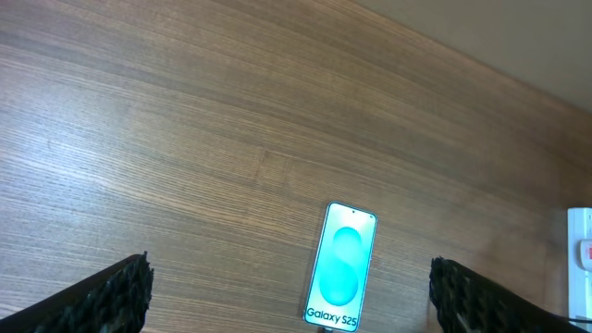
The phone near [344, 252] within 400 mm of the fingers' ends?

Yep.

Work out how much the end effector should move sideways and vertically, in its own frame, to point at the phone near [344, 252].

60 mm to the right / 190 mm down.

